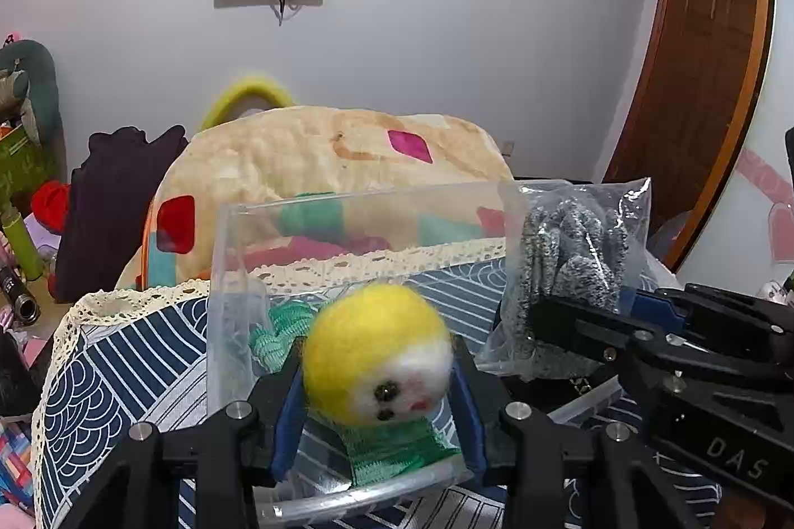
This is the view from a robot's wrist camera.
> Find the depth of the yellow fuzzy ball toy @ (x=376, y=357).
8.4 cm.
> I'm about to grab the yellow fuzzy ball toy @ (x=376, y=357). How wide is it?
4.2 cm.
